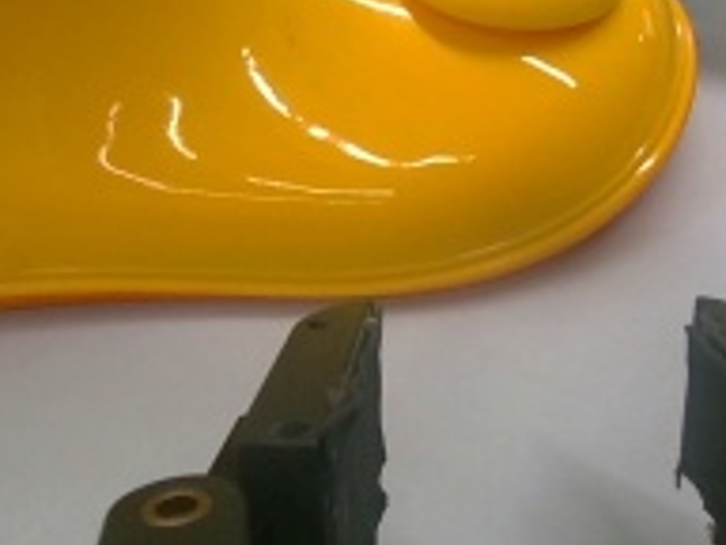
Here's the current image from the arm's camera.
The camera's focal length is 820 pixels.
the point at [92, 535] range from camera (meters):
0.146
range to the point at [126, 338] (meters):
0.175
sensor-to-point at [440, 384] distance (meters):
0.148
the point at [463, 153] → the point at [425, 304] length (meters):
0.031
the point at [504, 323] ↔ the point at [92, 535] distance (meters):
0.082
the point at [504, 323] depth (meters):
0.153
